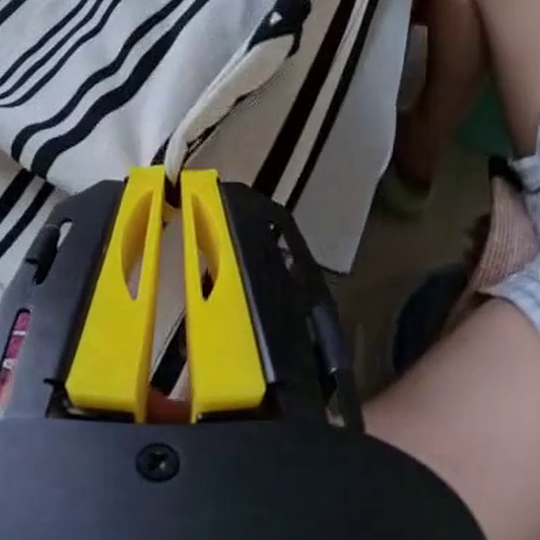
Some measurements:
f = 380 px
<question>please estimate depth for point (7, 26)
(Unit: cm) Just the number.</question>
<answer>27.9</answer>
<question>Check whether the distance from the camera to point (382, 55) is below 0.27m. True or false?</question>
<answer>False</answer>
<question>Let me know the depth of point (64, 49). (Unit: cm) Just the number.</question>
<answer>28.6</answer>
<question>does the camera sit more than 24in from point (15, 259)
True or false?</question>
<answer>False</answer>
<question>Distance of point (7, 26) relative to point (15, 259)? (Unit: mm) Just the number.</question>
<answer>260</answer>
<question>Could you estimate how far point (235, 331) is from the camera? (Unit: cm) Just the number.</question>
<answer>8.0</answer>
